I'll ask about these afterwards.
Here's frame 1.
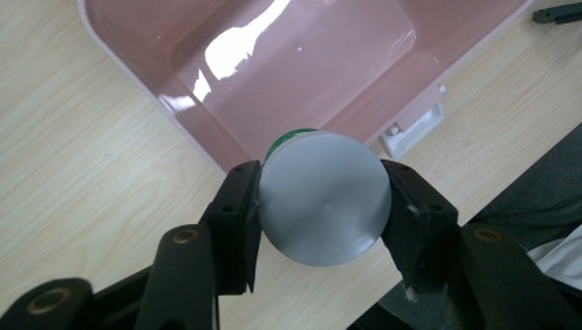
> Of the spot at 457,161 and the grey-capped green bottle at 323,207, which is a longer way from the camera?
spot at 457,161
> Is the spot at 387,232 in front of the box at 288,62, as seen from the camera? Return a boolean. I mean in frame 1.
true
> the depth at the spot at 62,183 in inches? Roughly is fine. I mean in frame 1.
11
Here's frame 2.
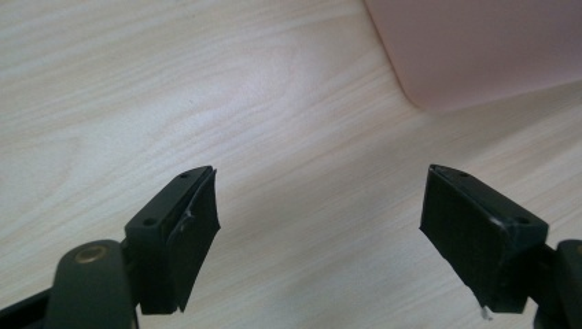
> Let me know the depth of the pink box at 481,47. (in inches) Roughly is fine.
5
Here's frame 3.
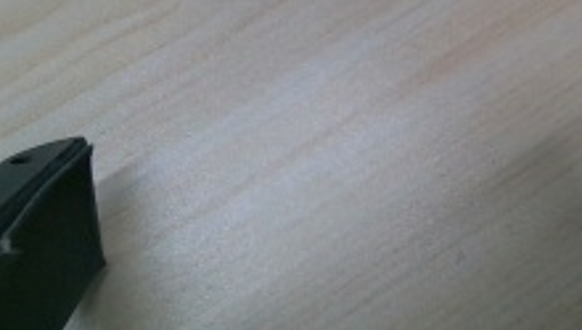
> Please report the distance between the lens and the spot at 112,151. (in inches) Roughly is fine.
4
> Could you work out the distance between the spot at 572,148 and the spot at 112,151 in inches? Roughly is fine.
3
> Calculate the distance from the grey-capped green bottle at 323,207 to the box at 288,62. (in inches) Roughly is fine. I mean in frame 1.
9
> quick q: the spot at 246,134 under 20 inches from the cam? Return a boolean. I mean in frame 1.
true
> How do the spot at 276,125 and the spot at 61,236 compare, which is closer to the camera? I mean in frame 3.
spot at 61,236
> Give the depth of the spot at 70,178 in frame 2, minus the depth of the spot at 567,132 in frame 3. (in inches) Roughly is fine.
2
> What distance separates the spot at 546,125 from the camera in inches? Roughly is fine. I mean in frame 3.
4
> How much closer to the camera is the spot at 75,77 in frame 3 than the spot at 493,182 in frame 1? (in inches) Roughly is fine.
9
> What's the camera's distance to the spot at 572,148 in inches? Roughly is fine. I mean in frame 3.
4
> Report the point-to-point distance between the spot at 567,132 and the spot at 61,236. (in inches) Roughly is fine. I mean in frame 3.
3
